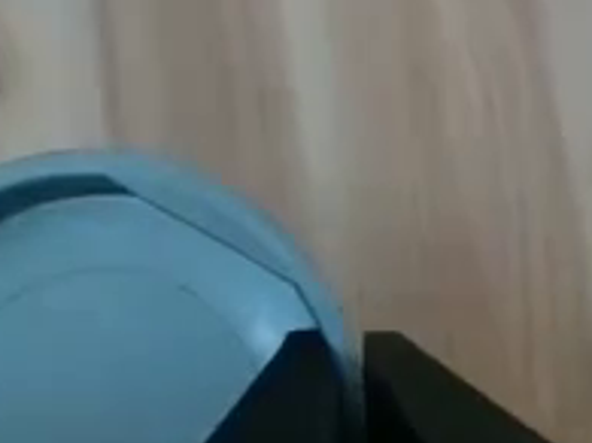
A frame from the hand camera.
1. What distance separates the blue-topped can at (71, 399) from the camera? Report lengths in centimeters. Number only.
11.2
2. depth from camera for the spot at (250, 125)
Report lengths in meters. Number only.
0.176
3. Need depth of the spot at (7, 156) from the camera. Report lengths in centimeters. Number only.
18.4
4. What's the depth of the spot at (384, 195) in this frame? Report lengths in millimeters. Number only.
170
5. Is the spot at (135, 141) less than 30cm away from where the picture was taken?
Yes
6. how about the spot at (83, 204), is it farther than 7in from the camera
No
